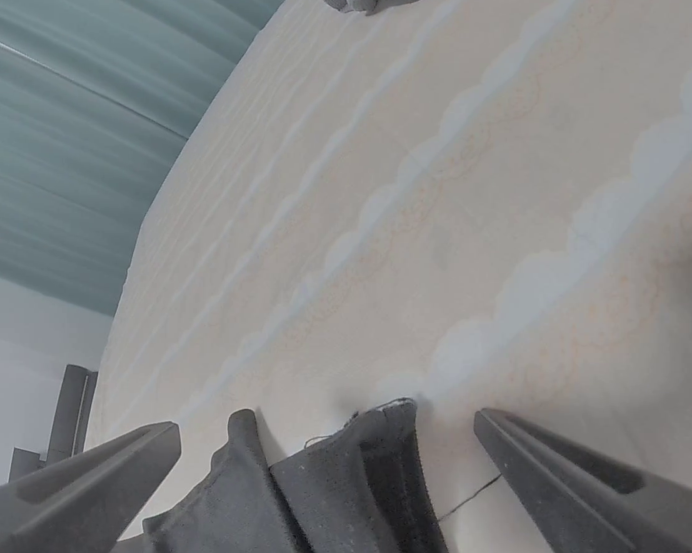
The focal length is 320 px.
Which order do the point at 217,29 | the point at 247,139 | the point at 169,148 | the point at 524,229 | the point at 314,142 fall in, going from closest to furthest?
the point at 524,229, the point at 314,142, the point at 247,139, the point at 217,29, the point at 169,148

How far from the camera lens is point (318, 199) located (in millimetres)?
193

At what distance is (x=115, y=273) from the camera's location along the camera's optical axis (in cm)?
189.5

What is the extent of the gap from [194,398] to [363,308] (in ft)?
0.584

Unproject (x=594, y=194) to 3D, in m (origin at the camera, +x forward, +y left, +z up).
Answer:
(0.081, -0.074, 0.023)

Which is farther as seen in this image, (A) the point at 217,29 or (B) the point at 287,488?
(A) the point at 217,29

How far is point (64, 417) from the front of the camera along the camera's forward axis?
153.2cm

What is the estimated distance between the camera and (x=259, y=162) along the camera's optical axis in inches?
12.03

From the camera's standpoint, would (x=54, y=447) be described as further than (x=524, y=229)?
Yes

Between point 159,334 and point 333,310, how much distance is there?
338mm

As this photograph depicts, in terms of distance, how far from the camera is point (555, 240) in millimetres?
87

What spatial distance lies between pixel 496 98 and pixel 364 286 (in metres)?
0.098

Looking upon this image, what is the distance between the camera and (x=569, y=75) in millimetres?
95

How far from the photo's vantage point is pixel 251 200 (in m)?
0.282

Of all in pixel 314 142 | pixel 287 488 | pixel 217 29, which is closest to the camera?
pixel 287 488

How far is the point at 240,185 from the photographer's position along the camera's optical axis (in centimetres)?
32.6

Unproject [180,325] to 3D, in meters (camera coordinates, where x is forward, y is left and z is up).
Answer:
(0.318, 0.176, -0.054)

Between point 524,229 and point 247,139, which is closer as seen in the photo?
point 524,229

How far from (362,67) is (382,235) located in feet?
0.504

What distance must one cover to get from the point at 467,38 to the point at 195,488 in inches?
12.26

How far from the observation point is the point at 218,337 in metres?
0.233

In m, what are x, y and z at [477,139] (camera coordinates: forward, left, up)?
(0.119, -0.053, 0.054)

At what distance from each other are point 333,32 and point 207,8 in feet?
3.934
